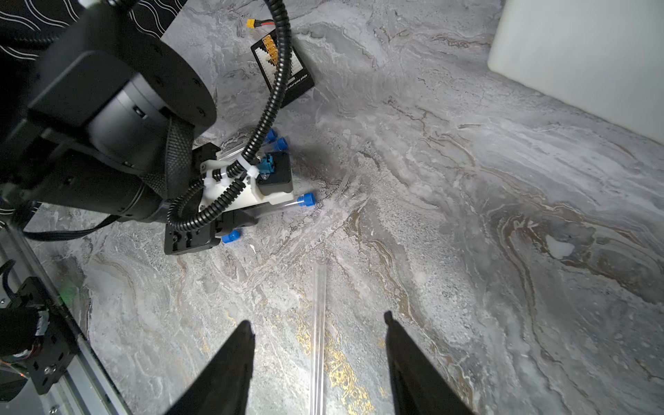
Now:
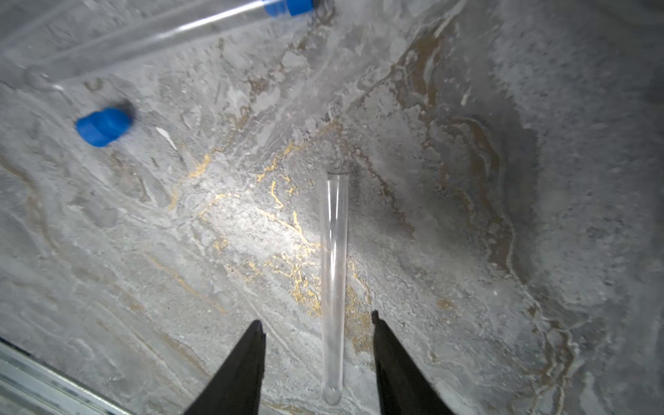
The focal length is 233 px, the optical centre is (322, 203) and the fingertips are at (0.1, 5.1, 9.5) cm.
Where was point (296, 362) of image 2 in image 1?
[293, 397]
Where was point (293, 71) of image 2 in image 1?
[307, 223]
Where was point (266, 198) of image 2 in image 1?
[290, 276]
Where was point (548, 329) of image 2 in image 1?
[447, 364]
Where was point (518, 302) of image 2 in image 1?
[422, 341]
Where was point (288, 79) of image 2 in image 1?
[305, 226]
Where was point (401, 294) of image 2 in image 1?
[357, 336]
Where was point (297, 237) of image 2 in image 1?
[302, 298]
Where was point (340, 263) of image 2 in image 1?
[323, 314]
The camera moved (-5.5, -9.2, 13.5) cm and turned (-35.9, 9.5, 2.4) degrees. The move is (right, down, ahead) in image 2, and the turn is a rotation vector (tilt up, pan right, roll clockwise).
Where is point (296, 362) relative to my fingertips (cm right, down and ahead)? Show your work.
Match in image 1: (293, 397)
Lens distortion: small
Corrected for the turn = (293, 397) rotated by (35.9, -9.5, -2.4) degrees = (267, 222)
Disparity in y = 222 − 362 = -140 px
Pixels from centre = 222 − 203 = 19 px
Depth = (focal length × move down − pixels from centre × move ahead) ÷ disparity = (233 × (-9.2) − 19 × 13.5) ÷ (-140) = (-2143.6 − 256.5) ÷ (-140) = -2400.1 ÷ (-140) = 17.1 cm
Right of the camera ≈ -1.9 cm
Down from the camera ≈ 10.9 cm
Offset = (right, down, depth) − fingertips = (-1.9, 10.9, 17.1) − (0.1, 5.1, 9.5) = (-2.0, 5.8, 7.6) cm
Between the fingers? no
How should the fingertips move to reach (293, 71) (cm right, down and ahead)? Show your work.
Match in image 1: (307, 223)
Lens distortion: small
Corrected for the turn = (307, 223) rotated by (35.9, -9.5, -2.4) degrees = (258, 63)
Disparity in x = 258 − 293 = -35 px
Pixels from centre = 258 − 322 = -64 px
Depth = (focal length × move right − pixels from centre × move ahead) ÷ disparity = (233 × (-5.5) − (-64) × 13.5) ÷ (-35) = (-1281.5 − (-864)) ÷ (-35) = -417.5 ÷ (-35) = 11.9 cm
Right of the camera ≈ -1.4 cm
Down from the camera ≈ -6.3 cm
Offset = (right, down, depth) − fingertips = (-1.4, -6.3, 11.9) − (0.1, 5.1, 9.5) = (-1.5, -11.4, 2.4) cm
Between the fingers? no
